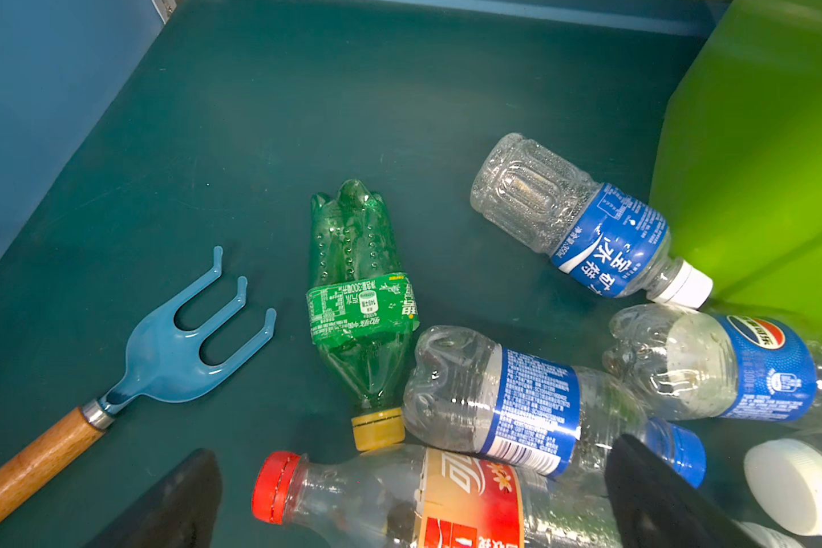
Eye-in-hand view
If a crop mistakenly cut the blue hand fork at (169, 373) out of the photo, which half was kept, right or left?
A. left
B. right
B
Does nudging the blue hand fork at (169, 373) toward the left edge of the picture mean closing in on the green bottle at (363, 311) sideways?
A. yes
B. no
B
